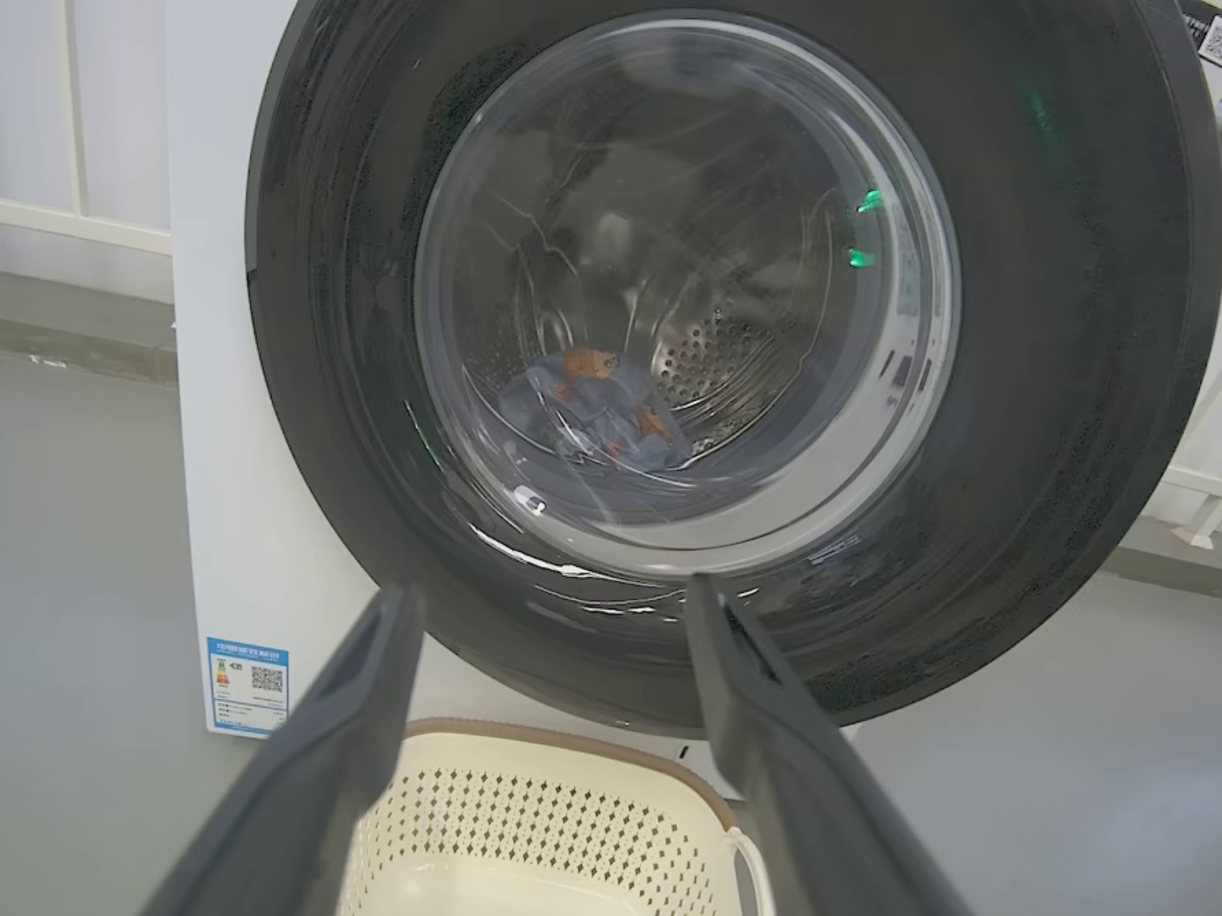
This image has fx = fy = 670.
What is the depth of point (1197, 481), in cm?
113.0
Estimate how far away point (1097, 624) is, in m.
1.11
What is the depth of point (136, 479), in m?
0.86
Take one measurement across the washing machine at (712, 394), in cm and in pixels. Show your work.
Real span ~ 52.5 cm
Edge pixels: (180, 394), (1195, 394)
Apparent span = 1195 - 180 = 1015 px
